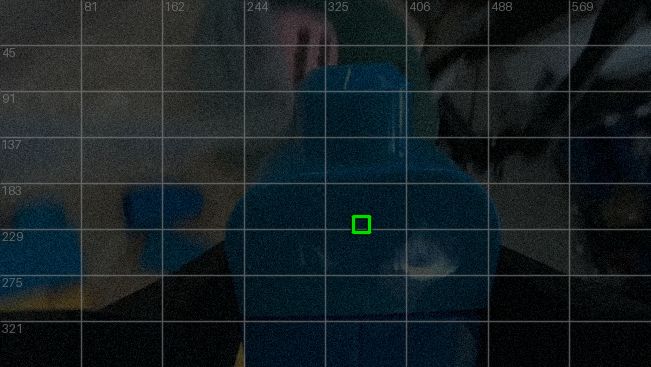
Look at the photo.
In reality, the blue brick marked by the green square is 0.051 metres wide.
